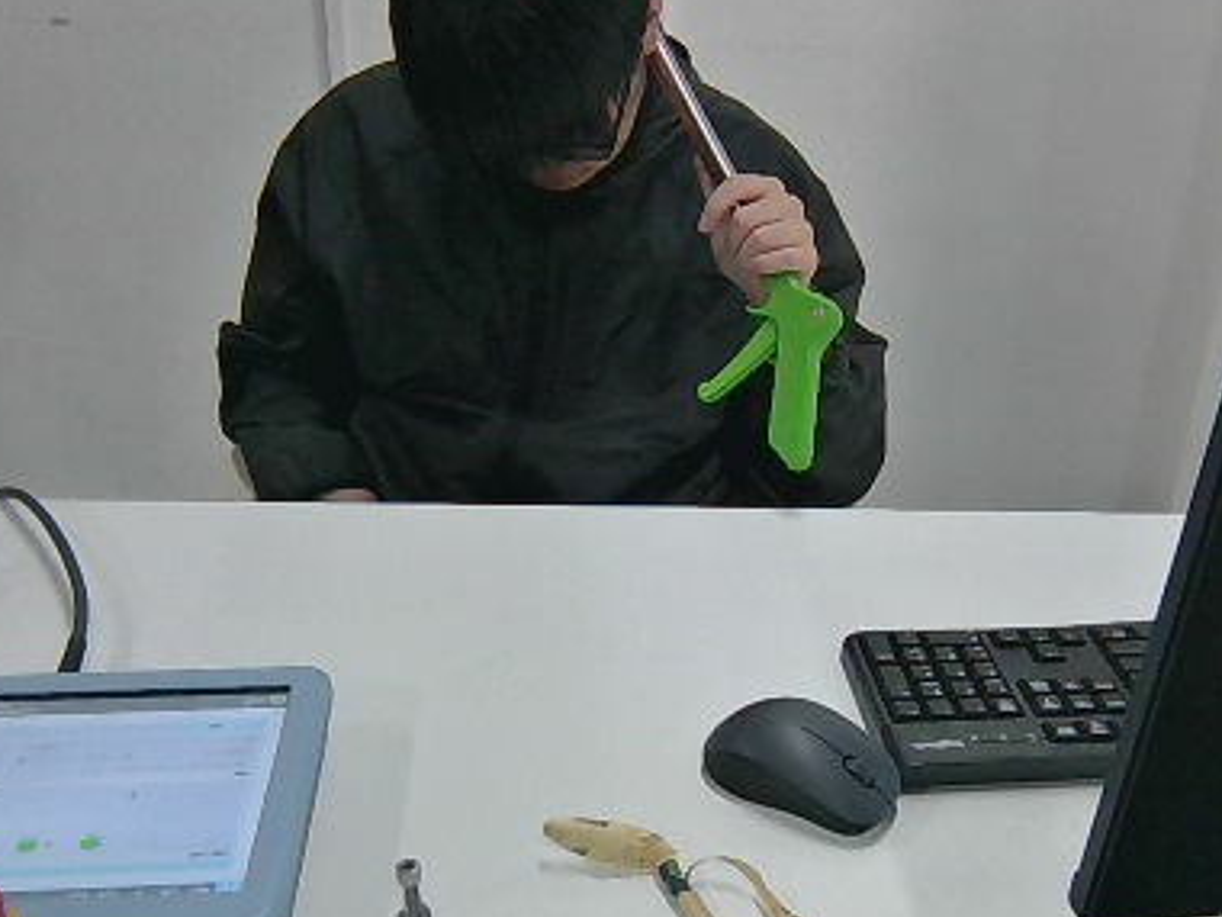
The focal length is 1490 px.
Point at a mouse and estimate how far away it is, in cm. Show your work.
Position in the image: (792, 754)
Endpoints: (717, 727), (895, 792)
Size in the image = sqrt((895 - 717)^2 + (792 - 727)^2) = 189 px
True size: about 9.9 cm
Depth = focal length * true size / size in the image = 1490 * 9.9 / 189 = 78.0 cm
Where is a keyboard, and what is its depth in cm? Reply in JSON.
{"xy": [969, 706], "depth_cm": 83.1}
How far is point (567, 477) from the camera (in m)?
1.252
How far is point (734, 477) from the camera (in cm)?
131.0
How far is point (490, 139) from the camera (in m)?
1.170
